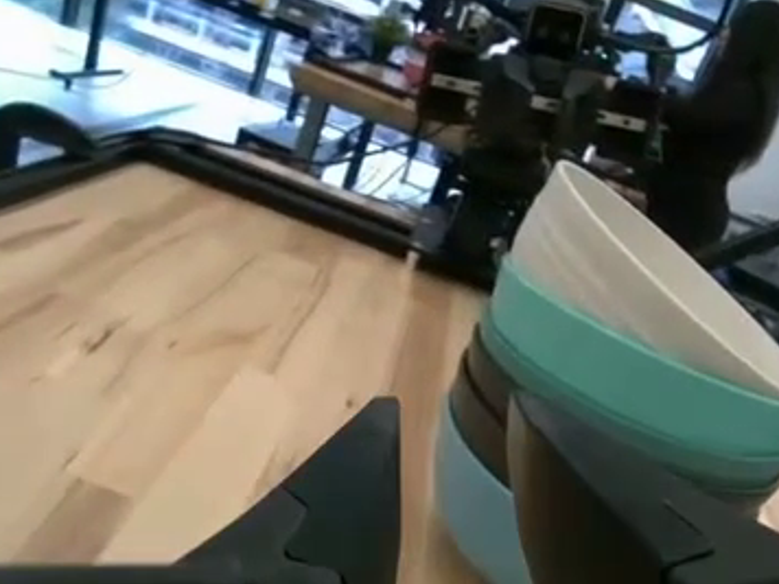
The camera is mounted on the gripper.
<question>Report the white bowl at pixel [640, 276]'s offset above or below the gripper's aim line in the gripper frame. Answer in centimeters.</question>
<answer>2.3 centimeters down</answer>
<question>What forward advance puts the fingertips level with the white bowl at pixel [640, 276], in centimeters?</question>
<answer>14.6 centimeters</answer>
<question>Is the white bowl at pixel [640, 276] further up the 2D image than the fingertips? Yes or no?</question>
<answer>Yes</answer>
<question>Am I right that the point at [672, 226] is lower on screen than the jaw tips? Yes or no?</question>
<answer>No</answer>
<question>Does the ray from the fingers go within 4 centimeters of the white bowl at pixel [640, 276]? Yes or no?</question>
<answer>No</answer>
